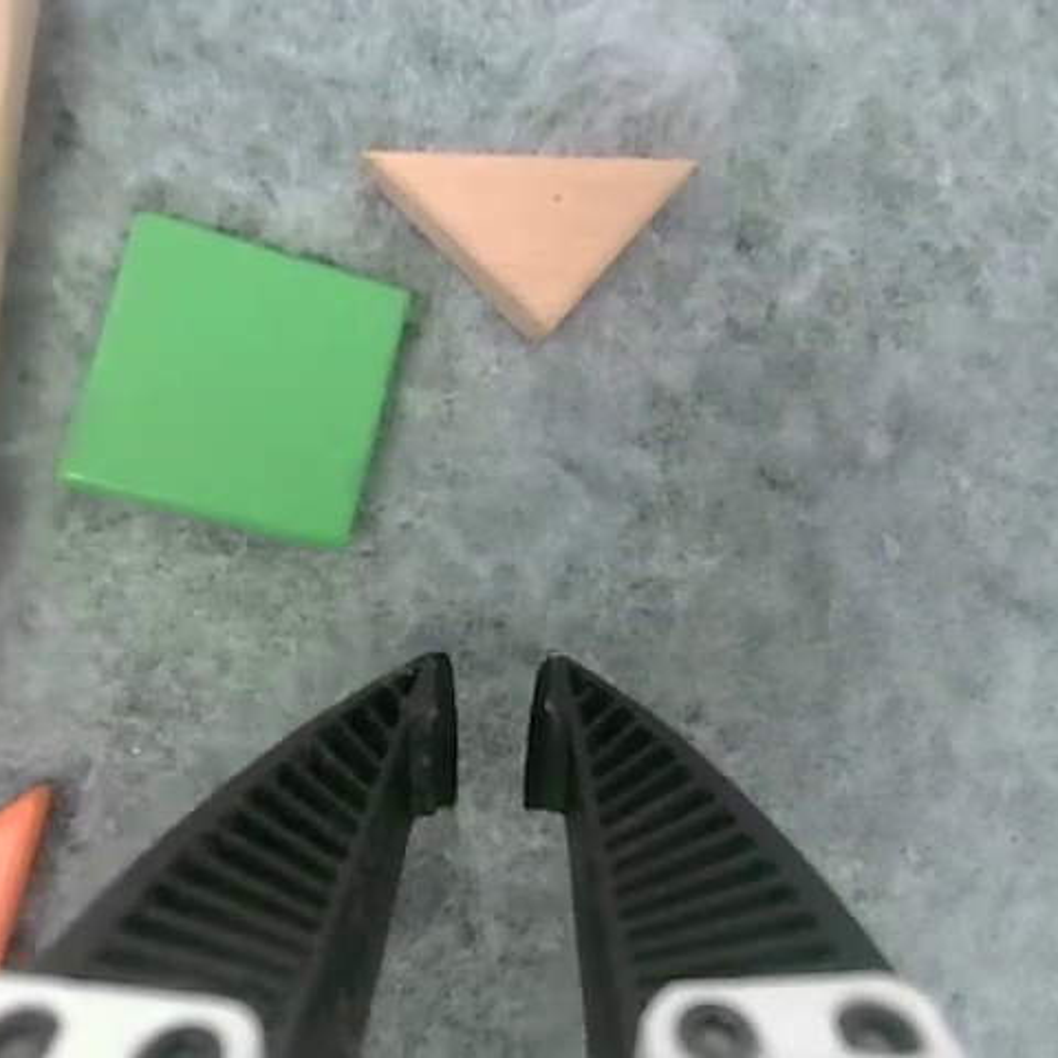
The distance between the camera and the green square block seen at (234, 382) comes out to 5 in.
